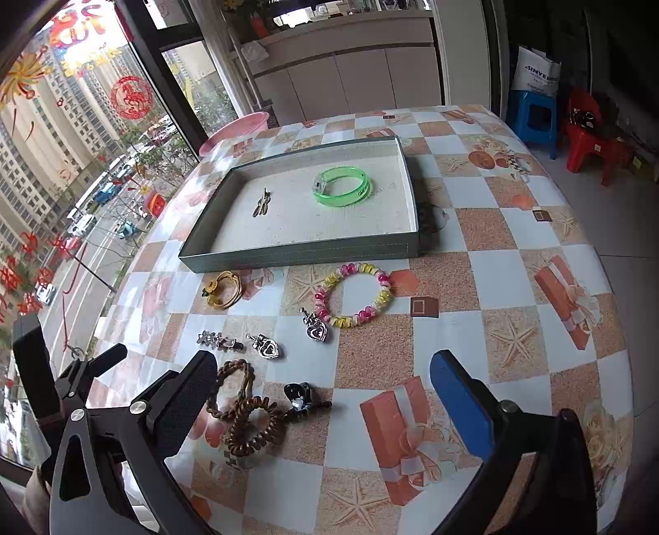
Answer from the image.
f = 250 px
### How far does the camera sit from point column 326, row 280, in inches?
9.7 inches

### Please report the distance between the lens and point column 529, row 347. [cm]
15.7 centimeters

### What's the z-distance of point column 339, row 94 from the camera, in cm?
121.4 centimeters

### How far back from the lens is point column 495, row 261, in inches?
8.3 inches

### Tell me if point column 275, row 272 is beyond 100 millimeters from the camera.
yes

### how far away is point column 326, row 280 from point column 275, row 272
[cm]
6.7 centimeters

